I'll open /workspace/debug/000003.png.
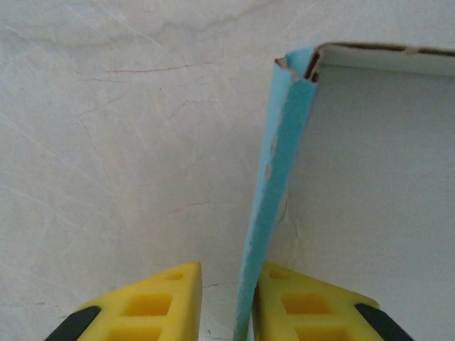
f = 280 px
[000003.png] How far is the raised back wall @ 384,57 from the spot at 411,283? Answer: About 10.5 cm
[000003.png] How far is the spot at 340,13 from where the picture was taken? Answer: About 12.3 cm
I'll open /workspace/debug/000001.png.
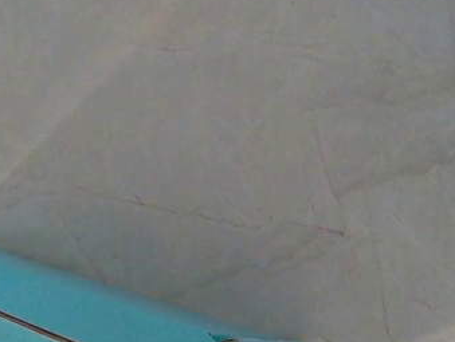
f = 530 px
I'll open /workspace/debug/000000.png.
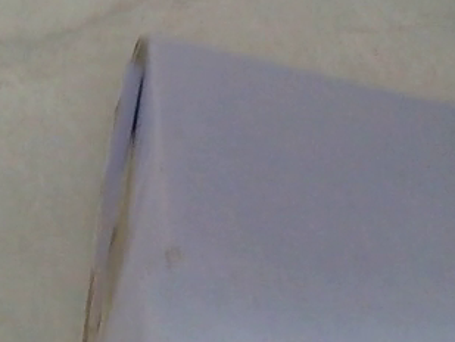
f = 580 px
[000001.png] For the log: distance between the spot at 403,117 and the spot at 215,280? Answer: About 10.8 cm
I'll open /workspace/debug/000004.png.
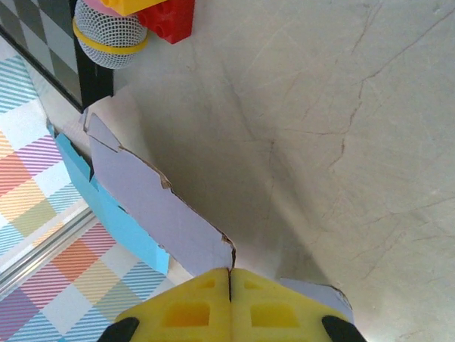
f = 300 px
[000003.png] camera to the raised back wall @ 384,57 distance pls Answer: About 12.6 cm
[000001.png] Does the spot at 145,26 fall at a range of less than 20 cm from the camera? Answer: Nope
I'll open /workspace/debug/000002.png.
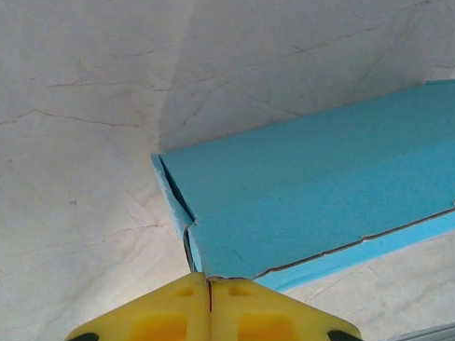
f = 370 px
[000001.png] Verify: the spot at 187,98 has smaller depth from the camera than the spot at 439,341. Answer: Nope
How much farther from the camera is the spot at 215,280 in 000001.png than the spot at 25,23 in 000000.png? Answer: 3.4 cm
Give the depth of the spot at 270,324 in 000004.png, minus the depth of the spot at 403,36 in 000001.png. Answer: -17.2 cm
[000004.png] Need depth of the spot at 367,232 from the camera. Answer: About 22.1 cm
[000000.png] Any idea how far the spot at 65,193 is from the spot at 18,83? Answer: About 4.3 cm
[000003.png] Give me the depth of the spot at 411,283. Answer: About 12.9 cm
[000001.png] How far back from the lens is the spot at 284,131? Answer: About 24.8 cm
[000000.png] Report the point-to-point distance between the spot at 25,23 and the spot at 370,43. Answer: About 14.1 cm
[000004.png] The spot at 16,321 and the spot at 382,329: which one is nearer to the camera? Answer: The spot at 382,329
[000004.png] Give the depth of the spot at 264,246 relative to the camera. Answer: About 33.3 cm
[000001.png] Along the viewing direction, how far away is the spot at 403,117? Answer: About 23.6 cm
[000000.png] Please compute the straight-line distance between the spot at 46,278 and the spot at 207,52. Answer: About 9.7 cm
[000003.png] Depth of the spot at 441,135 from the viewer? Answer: About 13.0 cm
